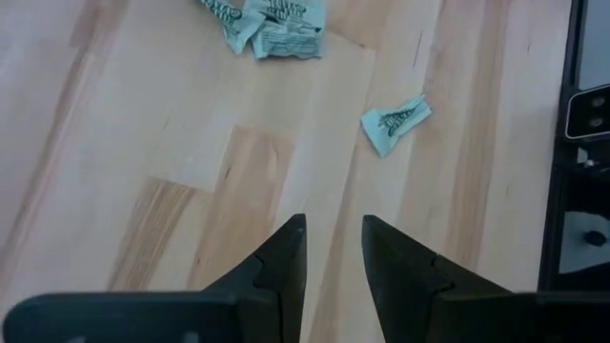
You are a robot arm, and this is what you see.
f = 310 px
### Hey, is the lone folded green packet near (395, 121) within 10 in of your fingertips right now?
yes

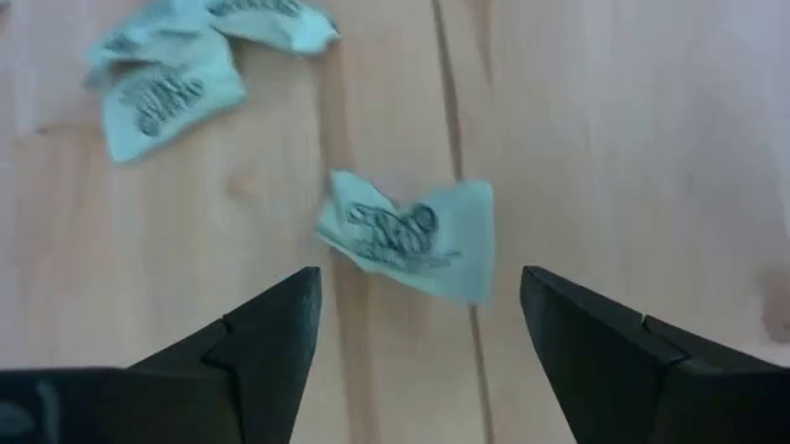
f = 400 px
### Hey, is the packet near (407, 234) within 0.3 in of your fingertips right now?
no

